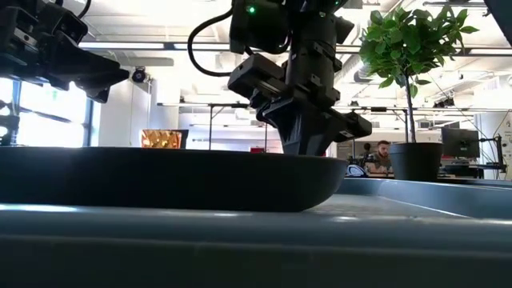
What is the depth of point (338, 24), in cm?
32.9
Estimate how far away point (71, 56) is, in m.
0.349
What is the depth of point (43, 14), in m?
0.358
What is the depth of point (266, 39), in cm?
31.3
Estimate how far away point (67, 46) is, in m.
0.342
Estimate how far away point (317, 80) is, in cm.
27.9
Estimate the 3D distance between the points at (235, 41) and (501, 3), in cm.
38.4
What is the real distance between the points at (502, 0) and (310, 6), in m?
0.279
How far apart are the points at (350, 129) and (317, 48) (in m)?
0.114
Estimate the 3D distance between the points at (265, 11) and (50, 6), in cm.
30.2
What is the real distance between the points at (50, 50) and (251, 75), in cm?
27.4
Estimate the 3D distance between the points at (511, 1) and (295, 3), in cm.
30.7
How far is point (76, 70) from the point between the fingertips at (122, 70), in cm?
5.5
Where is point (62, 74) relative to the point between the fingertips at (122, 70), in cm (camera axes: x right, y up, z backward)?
-6.0, -1.6, 3.4
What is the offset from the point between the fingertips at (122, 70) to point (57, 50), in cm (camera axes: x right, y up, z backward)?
-6.5, 1.4, 3.8
